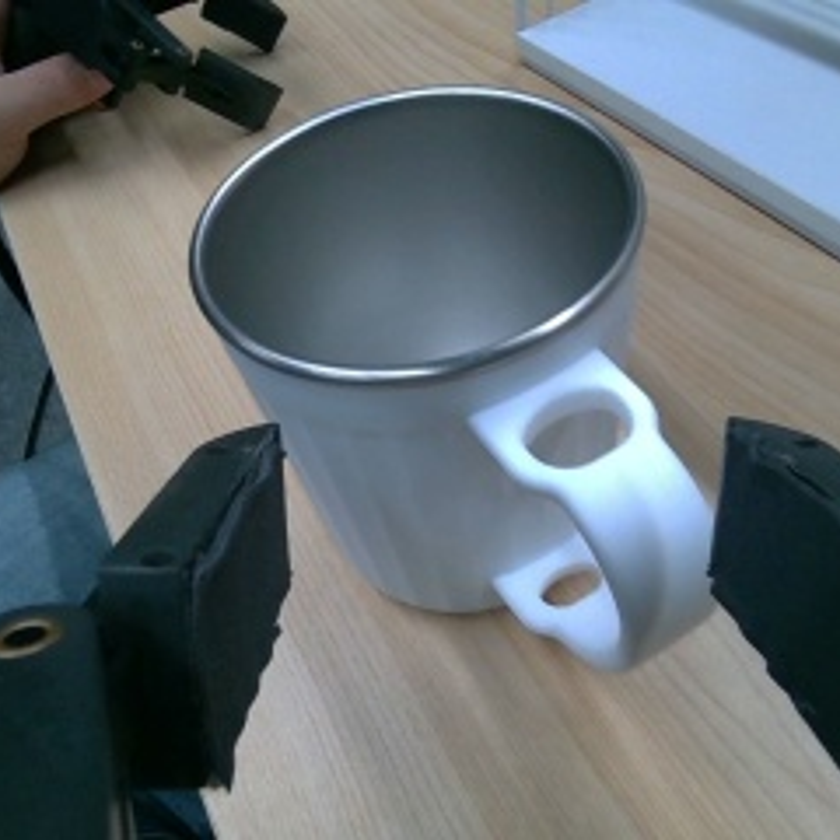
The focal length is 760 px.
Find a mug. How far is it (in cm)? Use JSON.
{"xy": [414, 243], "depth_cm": 17.6}
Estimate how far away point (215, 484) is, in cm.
8.3
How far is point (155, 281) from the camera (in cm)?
30.4
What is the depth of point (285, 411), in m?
0.143
